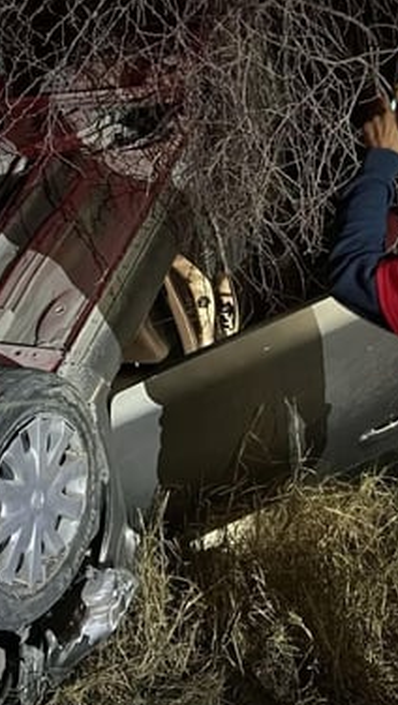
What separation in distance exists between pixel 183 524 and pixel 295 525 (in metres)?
0.36

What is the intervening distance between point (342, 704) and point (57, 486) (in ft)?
3.29

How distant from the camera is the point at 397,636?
133 inches

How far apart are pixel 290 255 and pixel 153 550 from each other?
117cm

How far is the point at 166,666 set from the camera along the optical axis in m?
3.27

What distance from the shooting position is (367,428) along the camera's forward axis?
13.1 ft

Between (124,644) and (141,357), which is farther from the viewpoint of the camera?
(141,357)

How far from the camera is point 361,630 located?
11.1ft

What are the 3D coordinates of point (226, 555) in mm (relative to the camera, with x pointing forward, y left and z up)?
(3618, -82, -625)

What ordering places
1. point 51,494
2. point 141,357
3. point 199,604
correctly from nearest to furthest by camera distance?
1. point 51,494
2. point 199,604
3. point 141,357

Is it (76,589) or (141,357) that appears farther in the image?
(141,357)

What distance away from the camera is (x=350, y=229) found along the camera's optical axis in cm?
243

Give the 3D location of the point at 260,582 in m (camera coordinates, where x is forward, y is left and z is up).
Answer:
(3.51, -0.18, -0.68)

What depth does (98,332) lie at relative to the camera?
10.5ft

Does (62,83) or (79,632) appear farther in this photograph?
(62,83)

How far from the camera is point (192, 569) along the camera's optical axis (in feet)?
11.9

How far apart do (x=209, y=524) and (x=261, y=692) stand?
0.57m

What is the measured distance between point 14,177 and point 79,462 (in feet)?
3.35

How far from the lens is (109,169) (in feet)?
11.6

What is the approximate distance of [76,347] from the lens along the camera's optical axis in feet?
10.2

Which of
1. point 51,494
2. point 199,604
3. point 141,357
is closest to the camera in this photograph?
point 51,494

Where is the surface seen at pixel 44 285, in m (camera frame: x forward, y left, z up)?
(3.22, 0.43, 0.19)

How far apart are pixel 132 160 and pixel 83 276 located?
488mm
